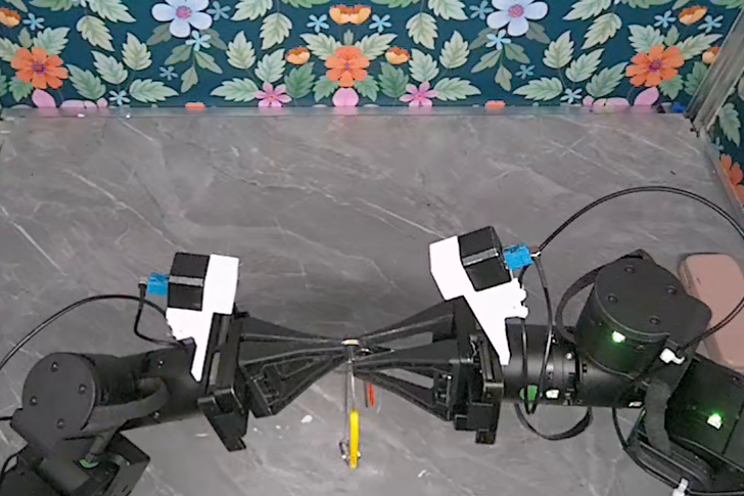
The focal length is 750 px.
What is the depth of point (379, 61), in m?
1.195
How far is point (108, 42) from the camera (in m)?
1.166
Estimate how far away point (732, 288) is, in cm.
99.5
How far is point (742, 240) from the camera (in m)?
1.128
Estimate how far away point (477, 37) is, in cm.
116.8
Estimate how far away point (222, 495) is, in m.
0.857
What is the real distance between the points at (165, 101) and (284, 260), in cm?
37.8
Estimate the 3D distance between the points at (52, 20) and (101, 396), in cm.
77.1
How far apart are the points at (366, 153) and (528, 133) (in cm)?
27.1
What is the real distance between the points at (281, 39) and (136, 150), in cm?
29.1
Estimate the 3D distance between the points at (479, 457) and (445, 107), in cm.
59.3
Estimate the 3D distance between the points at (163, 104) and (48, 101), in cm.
19.1
